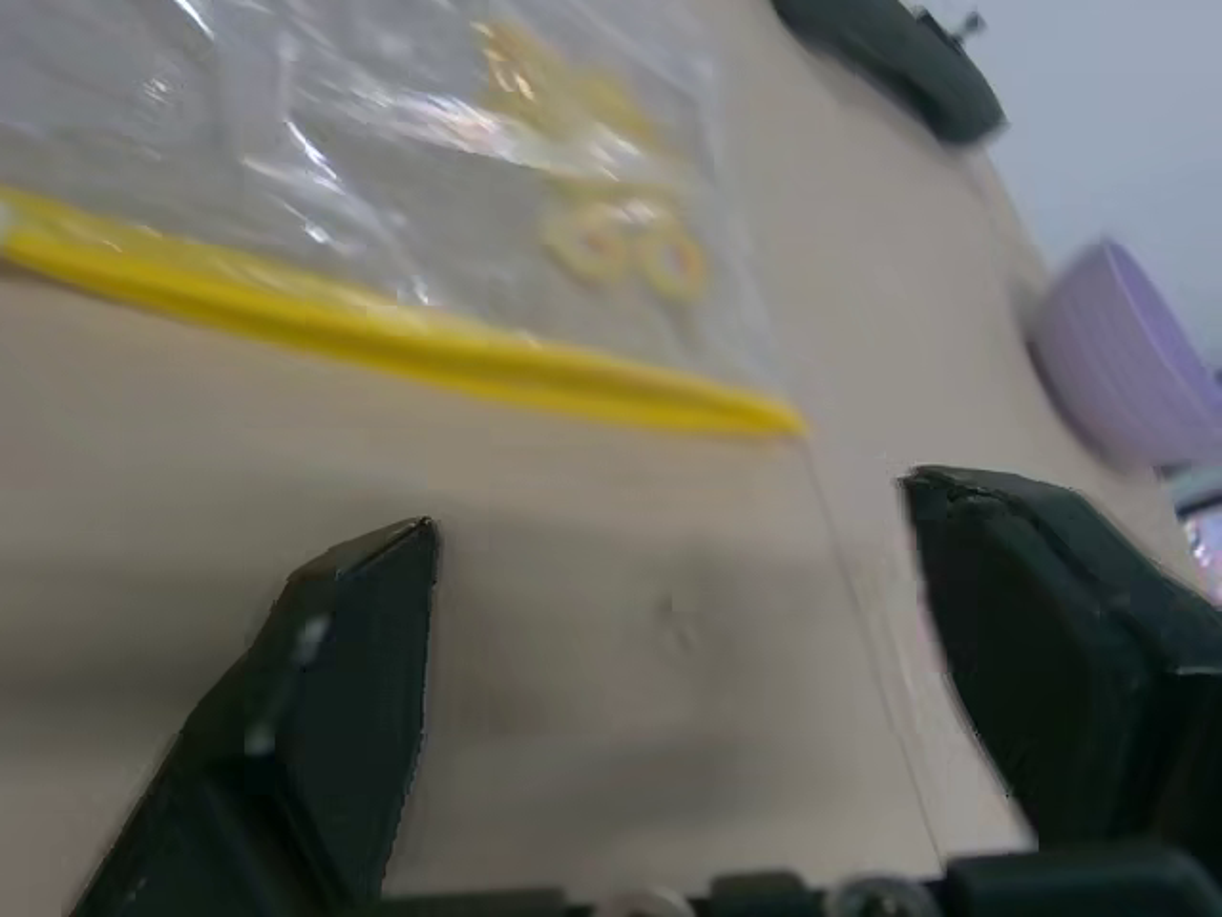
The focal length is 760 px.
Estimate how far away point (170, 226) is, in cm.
9.6
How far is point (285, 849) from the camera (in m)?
0.06
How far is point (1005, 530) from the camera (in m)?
0.07
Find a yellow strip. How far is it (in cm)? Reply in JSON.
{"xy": [210, 285], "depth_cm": 9.7}
